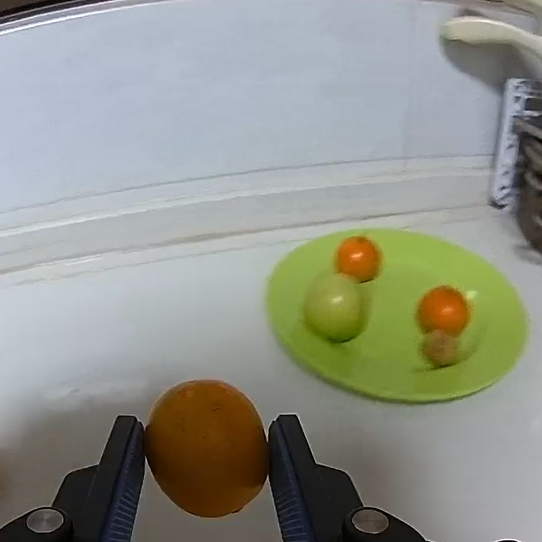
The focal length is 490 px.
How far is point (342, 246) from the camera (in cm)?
41.6
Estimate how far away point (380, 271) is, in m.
0.432
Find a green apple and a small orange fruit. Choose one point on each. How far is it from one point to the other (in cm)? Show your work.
Green apple: pixel (337, 308), depth ≈ 34.4 cm
Small orange fruit: pixel (442, 312), depth ≈ 33.9 cm
Gap in the image plane ≈ 8.4 cm
Depth gap = 34.4 − 33.9 = 0.5 cm
Distance = √(gap in the image plane² + depth gap²) = √(8.4² + 0.5²) = 8.4 cm
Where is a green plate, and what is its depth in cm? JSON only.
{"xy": [380, 365], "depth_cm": 33.6}
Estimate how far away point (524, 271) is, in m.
0.420
